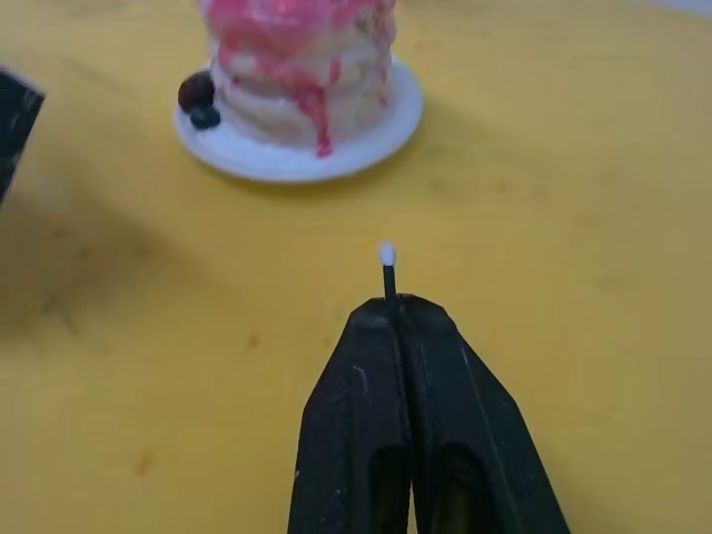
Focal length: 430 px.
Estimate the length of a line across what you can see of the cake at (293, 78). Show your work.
Actual size ~ 8.0 cm
Edges: (211, 78), (389, 78)
Size in the image = 389 - 211 = 178 px
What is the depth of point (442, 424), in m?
0.061
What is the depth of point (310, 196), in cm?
19.4
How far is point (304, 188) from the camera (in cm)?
19.6
